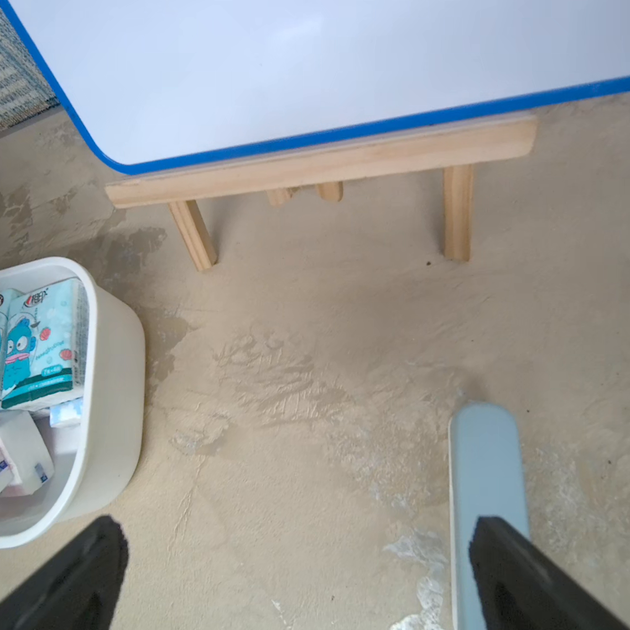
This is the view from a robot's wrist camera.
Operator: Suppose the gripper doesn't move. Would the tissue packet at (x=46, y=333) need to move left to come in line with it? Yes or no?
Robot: No.
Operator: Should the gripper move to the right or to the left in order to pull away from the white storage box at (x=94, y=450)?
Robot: Right.
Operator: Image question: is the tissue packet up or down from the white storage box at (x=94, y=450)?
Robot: Up.
